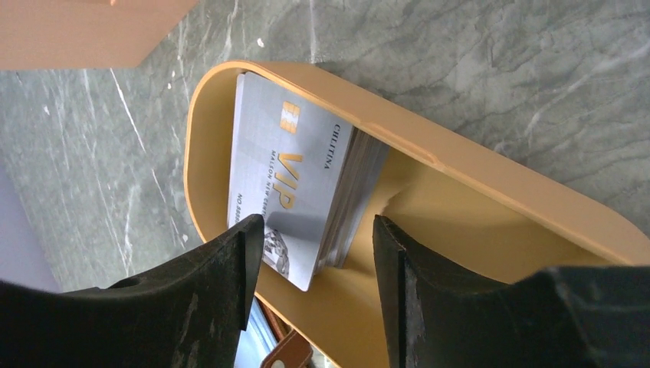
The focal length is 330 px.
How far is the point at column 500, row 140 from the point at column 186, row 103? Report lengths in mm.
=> 191 millimetres
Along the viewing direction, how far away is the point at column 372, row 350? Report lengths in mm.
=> 147 millimetres
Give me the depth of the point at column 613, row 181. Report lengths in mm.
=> 104 millimetres
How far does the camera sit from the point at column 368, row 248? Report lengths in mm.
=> 163 millimetres
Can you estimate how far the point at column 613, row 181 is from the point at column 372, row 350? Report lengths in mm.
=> 112 millimetres
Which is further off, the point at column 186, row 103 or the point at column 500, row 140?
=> The point at column 186, row 103
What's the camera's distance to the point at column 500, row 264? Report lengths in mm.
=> 129 millimetres
